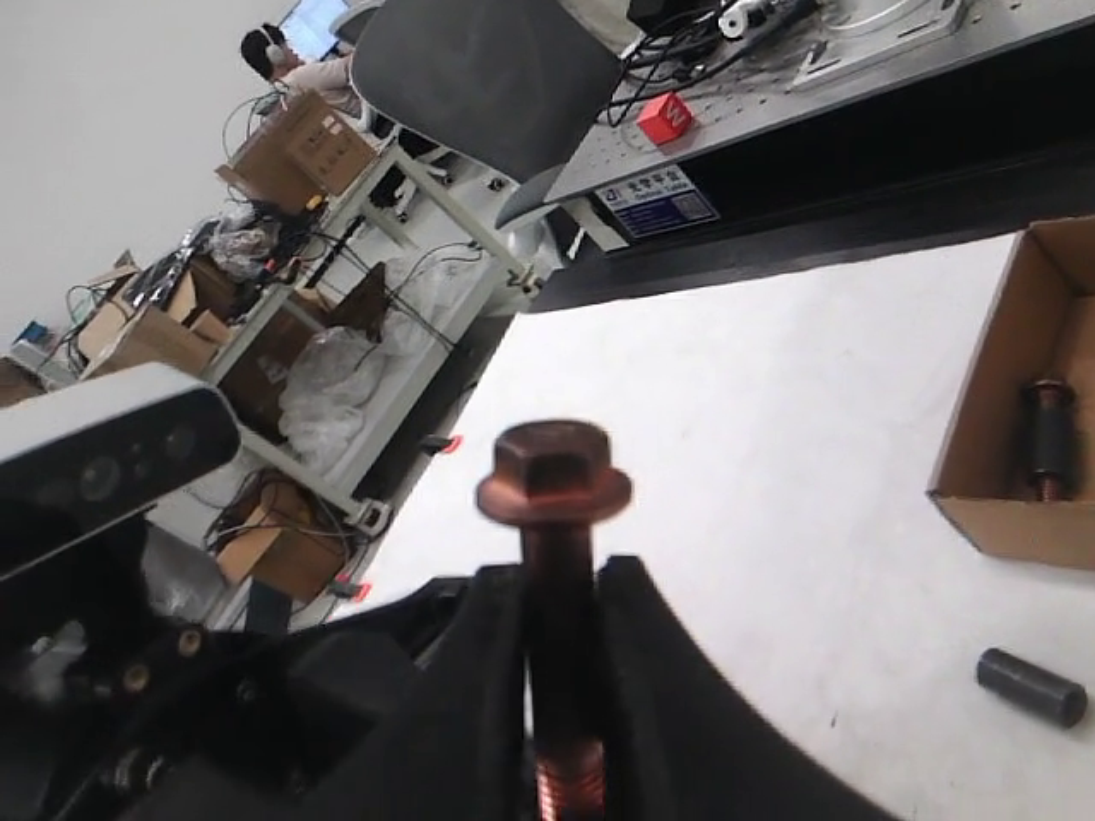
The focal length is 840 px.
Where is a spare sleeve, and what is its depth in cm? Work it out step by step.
Location: (1030, 683)
Opposite edges: (1021, 708), (1040, 668)
Apparent span = sqrt((1040 - 1021)**2 + (708 - 668)**2) = 44 px
Real span ~ 1.6 cm
Distance = focal length * real span / apparent span = 840 * 1.6 / 44 = 30.5 cm
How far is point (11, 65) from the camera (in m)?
2.817
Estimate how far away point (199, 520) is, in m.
2.716
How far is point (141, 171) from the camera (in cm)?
303.6
